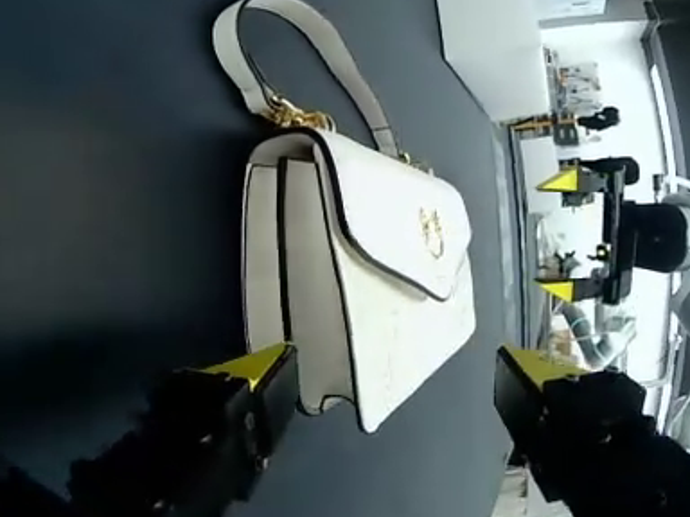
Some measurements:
Point (200, 31) is how far from the bag at (362, 277)?
Answer:
Roughly 141 millimeters.
What's the range from the camera to the bag at (362, 277)?
Answer:
Roughly 166 millimeters.
Tell me how far into the scene point (514, 160) sits, measured from the camera.
Answer:
Roughly 1211 millimeters.
Any idea how far point (662, 92) is from point (514, 160)?
Answer:
Roughly 4031 millimeters.
distance from camera to point (88, 282)?
Answer:
Roughly 116 millimeters.
